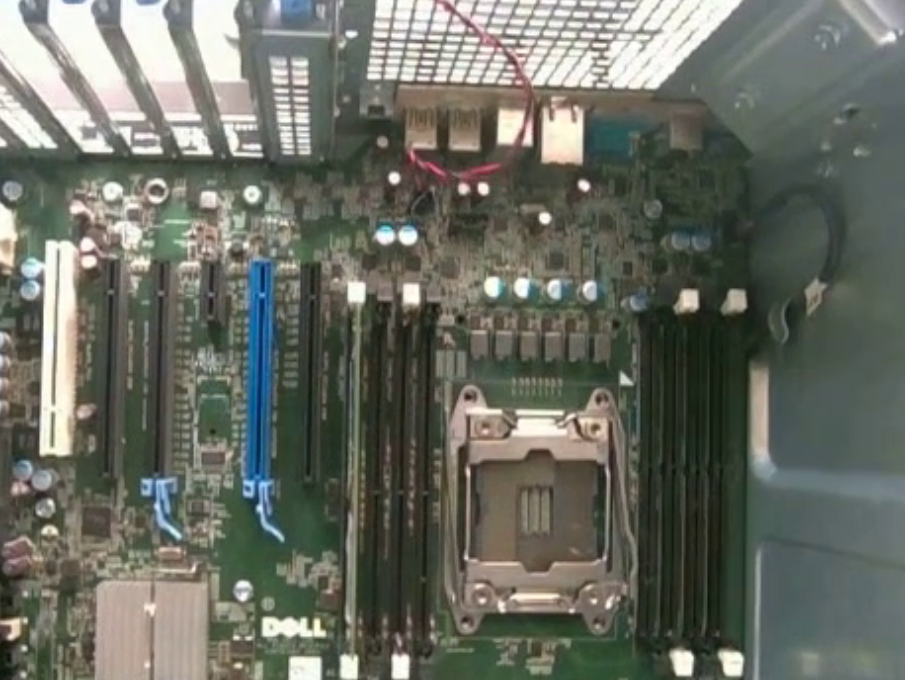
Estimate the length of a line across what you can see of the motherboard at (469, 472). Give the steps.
True size ≈ 30.4 cm
Endpoints: (12, 481), (741, 468)
Size in the image = √((741 − 12)² + (481 − 468)²) = 729 px
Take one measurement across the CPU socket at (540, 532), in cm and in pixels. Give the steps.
True size ≈ 8.4 cm
Endpoints: (539, 612), (542, 409)
Size in the image = √((542 − 539)² + (612 − 409)²) = 203 px
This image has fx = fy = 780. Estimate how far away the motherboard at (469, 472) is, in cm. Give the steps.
Depth = focal length × true size / size in the image = 780 × 30.4 / 729 = 32.5 cm
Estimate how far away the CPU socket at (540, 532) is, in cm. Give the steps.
Depth = focal length × true size / size in the image = 780 × 8.4 / 203 = 32.3 cm
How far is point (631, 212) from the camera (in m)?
0.332
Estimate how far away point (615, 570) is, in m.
0.325
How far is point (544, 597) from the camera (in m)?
0.322
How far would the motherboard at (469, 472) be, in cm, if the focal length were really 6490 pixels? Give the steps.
Depth = focal length × true size / size in the image = 6490 × 30.4 / 729 = 270.6 cm
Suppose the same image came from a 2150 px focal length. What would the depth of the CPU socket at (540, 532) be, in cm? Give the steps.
Depth = focal length × true size / size in the image = 2150 × 8.4 / 203 = 89.0 cm
